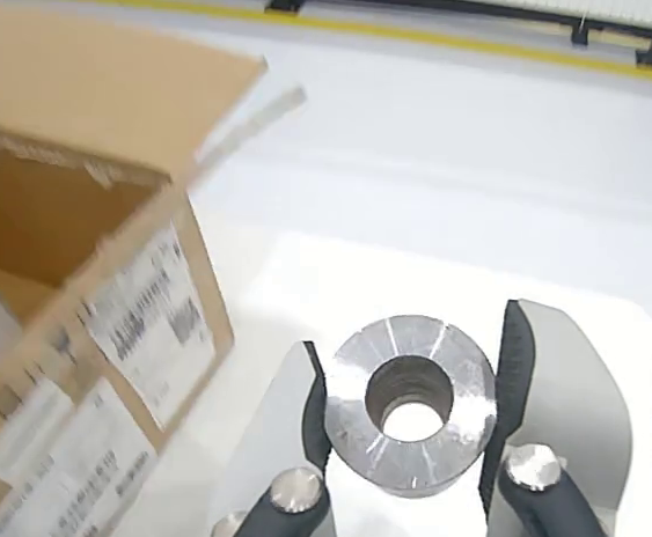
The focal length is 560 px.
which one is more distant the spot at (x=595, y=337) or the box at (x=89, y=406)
spot at (x=595, y=337)
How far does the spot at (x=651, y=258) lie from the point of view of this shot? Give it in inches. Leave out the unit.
51.8
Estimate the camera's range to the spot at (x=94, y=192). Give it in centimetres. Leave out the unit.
39.9
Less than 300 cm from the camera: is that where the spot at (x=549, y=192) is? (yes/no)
yes
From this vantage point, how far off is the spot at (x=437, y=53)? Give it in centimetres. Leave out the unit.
210.2
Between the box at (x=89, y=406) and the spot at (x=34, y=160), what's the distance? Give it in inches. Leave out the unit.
6.9
